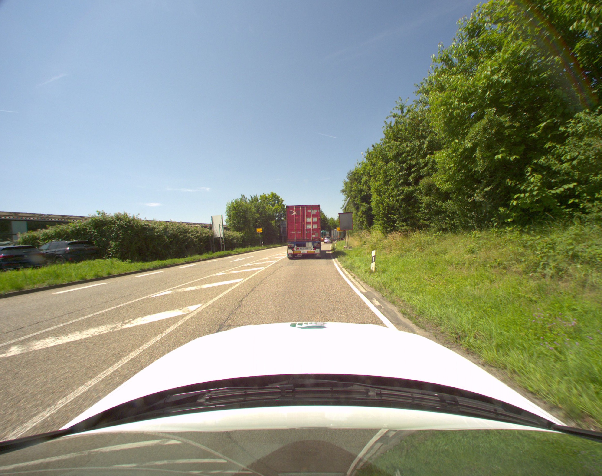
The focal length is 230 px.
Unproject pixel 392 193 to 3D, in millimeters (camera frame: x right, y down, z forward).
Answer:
(5062, -2483, 13133)

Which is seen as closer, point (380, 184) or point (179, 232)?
point (380, 184)

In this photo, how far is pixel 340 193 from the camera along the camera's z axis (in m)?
29.9

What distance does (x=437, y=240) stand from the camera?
8988mm

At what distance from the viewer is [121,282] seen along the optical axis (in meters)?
8.57

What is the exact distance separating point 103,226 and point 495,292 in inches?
775

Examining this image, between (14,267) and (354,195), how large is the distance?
84.4 feet

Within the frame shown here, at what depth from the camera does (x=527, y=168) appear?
589 centimetres

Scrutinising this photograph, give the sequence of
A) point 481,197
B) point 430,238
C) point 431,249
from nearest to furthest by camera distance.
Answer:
point 481,197, point 431,249, point 430,238

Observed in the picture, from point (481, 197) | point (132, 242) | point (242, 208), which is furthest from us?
point (242, 208)

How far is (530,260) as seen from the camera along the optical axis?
5.07m

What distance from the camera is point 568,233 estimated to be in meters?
4.90

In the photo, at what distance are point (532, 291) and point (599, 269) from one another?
3.23ft

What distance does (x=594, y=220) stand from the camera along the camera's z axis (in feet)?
16.7

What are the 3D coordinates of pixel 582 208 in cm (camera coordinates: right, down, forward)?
(672, -67, 547)

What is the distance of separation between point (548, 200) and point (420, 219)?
6521 mm

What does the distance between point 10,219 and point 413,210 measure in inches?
1293

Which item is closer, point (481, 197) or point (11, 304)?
point (11, 304)

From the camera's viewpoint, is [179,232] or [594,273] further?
[179,232]

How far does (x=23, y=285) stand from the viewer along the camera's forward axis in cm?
729

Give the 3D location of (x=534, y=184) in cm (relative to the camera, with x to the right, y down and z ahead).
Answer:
(581, -130, 570)

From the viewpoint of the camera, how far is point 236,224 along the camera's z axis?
33.9 meters

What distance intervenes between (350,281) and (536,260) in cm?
464
